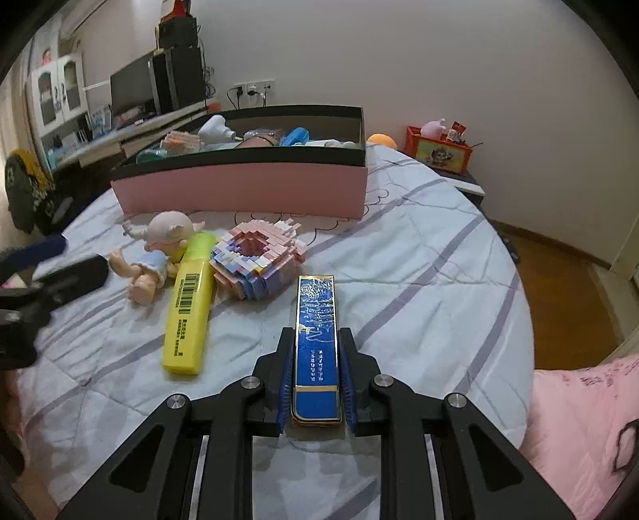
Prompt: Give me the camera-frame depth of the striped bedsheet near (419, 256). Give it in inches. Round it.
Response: approx. 6 inches

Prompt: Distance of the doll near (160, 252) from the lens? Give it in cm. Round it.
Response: approx. 14 centimeters

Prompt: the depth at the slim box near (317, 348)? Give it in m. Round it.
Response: approx. 0.11 meters

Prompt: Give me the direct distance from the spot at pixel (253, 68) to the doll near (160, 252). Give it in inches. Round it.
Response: approx. 55 inches

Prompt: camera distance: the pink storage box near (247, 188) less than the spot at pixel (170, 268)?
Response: no

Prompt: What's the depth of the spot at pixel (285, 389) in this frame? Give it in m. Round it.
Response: approx. 0.08 meters

